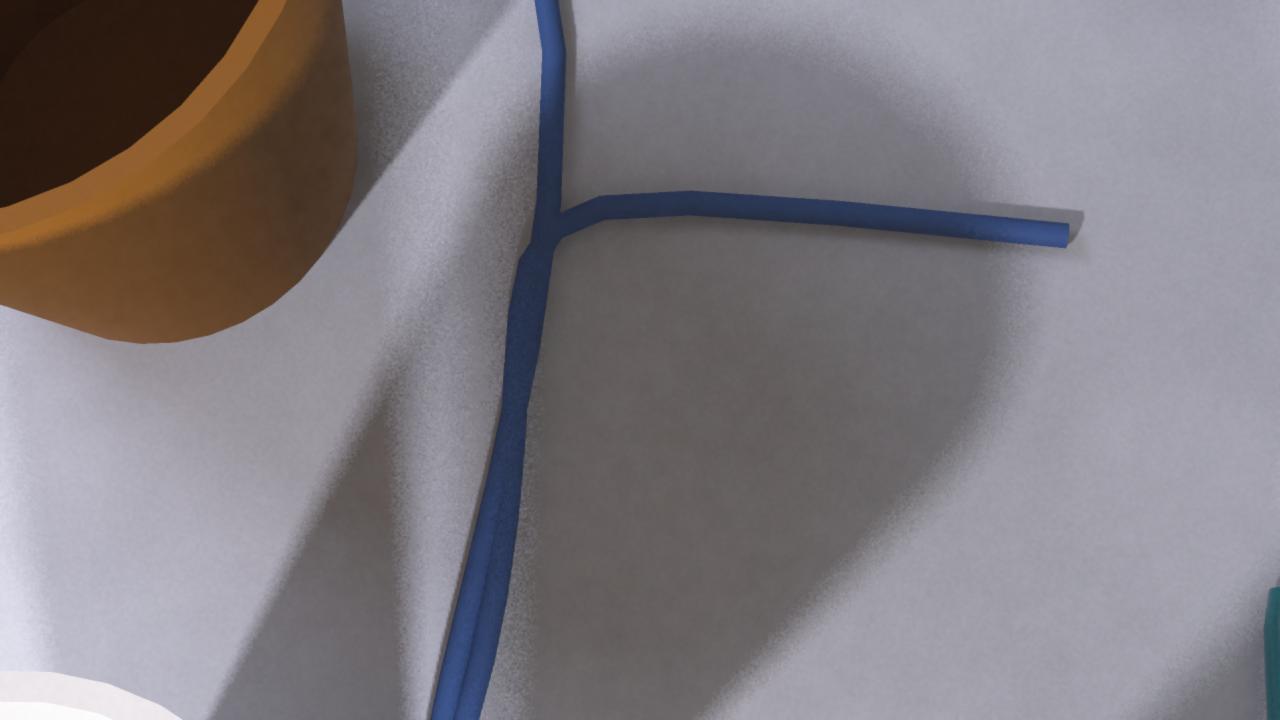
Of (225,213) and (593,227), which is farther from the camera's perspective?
(593,227)

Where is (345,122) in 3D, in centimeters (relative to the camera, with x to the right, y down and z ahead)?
(-4.4, -3.5, 29.2)

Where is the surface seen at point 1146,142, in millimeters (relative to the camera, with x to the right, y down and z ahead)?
(80, -35, 313)

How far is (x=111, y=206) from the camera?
0.734 ft

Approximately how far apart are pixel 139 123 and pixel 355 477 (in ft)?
0.224

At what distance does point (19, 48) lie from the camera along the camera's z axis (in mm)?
321

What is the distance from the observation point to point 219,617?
302mm

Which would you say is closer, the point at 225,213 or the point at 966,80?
the point at 225,213

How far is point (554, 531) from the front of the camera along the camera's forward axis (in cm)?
30.3

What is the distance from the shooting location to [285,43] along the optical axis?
0.230 meters

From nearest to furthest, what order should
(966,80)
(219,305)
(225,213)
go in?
(225,213) → (219,305) → (966,80)

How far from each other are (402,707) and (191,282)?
0.073 metres

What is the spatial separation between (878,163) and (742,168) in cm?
2.2

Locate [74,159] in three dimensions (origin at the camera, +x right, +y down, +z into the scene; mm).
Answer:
(-91, -32, 317)

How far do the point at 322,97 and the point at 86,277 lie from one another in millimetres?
40

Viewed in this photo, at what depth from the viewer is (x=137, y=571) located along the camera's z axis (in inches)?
11.99

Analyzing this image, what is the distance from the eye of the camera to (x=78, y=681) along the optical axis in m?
0.193

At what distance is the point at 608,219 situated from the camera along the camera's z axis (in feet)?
1.025

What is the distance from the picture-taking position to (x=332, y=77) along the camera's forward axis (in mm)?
267

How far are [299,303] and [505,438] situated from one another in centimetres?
4.1

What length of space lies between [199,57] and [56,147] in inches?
1.07

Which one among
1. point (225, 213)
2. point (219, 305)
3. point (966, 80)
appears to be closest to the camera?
point (225, 213)
